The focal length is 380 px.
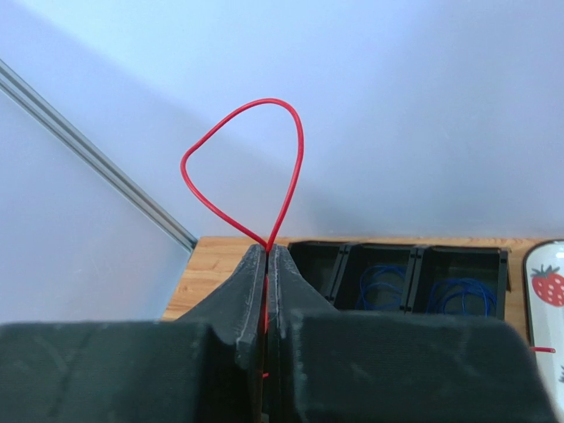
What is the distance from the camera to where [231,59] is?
0.499 m

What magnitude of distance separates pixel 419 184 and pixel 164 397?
0.602 meters

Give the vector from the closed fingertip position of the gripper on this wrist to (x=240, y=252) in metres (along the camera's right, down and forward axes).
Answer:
(-0.092, 0.082, 0.753)

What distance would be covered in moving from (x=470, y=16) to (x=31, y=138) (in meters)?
0.761

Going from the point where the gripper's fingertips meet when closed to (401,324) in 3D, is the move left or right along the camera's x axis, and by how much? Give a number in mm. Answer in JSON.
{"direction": "right", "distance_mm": 18}

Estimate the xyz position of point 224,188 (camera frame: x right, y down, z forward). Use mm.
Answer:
(-117, -47, 768)

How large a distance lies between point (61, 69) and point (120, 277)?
46.3 centimetres

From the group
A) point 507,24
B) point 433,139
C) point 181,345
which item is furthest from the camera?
point 433,139

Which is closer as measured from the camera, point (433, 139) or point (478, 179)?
point (433, 139)

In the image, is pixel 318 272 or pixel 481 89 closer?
pixel 481 89

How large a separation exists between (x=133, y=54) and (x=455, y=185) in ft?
1.682

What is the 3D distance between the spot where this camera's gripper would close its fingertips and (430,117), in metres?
0.406

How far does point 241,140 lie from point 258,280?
0.549 metres

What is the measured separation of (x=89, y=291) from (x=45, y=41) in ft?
1.635

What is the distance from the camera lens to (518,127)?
455 millimetres

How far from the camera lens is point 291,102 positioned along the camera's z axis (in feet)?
1.739

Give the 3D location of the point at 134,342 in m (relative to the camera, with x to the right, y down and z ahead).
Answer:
(-0.013, 0.011, 0.032)

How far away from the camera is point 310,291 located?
0.097 metres

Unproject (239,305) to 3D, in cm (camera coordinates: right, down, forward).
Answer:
(-1.0, 2.1, 8.5)

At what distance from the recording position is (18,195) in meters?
0.698

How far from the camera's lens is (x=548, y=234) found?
0.588 m

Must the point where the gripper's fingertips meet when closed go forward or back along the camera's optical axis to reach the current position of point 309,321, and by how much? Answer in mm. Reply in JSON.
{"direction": "back", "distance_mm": 115}

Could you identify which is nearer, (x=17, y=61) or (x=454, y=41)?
(x=454, y=41)

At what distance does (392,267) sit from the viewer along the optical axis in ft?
2.260

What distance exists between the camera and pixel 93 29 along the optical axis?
1.739 feet

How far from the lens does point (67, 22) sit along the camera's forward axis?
532mm

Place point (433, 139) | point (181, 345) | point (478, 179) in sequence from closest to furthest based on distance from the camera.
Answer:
point (181, 345)
point (433, 139)
point (478, 179)
